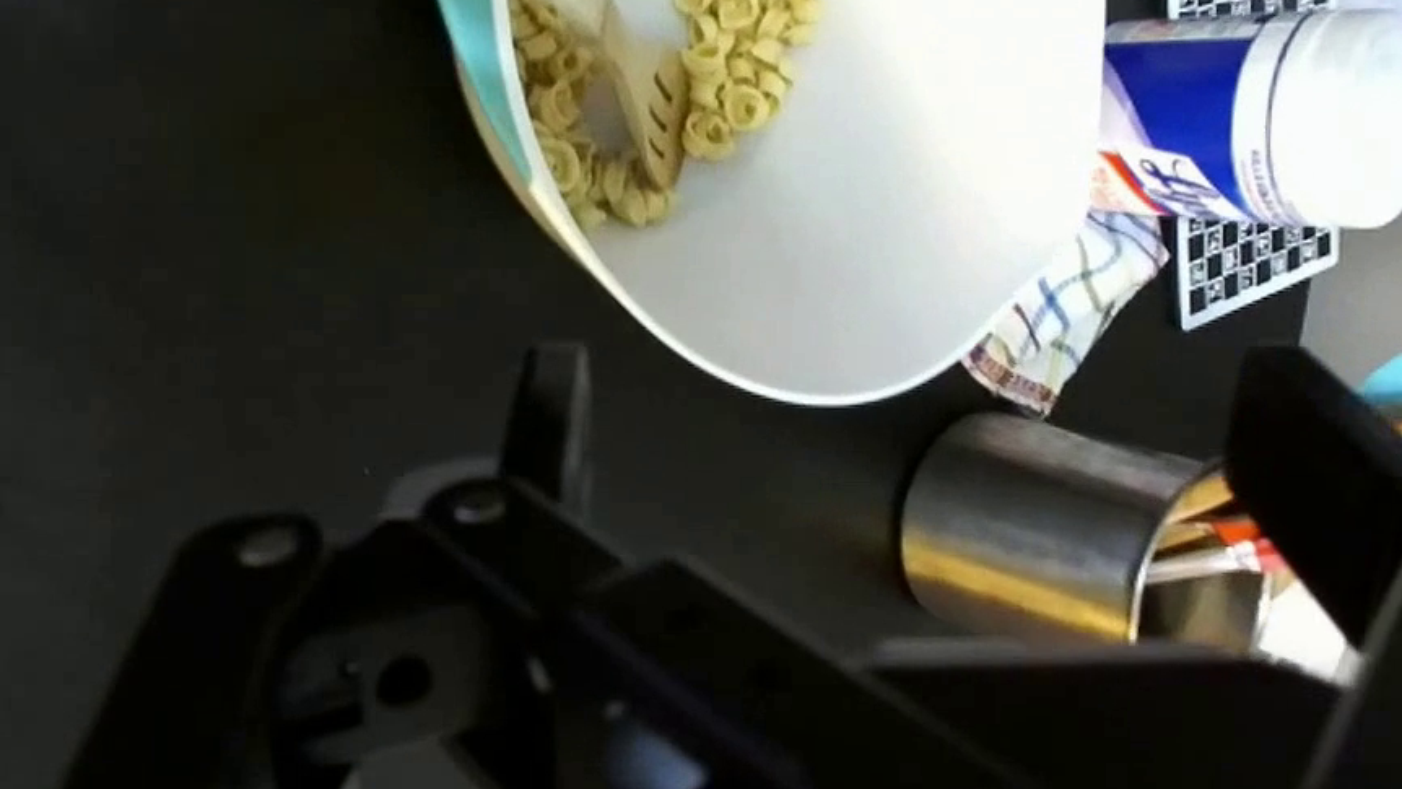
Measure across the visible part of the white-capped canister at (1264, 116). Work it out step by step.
Actual size ≈ 9.8 cm
Edges: (1260, 221), (1269, 18)
Apparent size = √((1269 - 1260)² + (221 - 18)²) = 203 px
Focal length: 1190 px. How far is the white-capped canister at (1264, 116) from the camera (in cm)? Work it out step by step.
Depth = focal length · actual size / apparent size = 1190 · 9.8 / 203 = 57.4 cm
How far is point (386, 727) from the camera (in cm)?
11.6
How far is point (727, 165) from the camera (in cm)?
53.3
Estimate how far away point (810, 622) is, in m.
0.653
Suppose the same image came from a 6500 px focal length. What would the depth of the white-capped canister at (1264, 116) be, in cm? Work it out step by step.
Depth = focal length · actual size / apparent size = 6500 · 9.8 / 203 = 313.8 cm
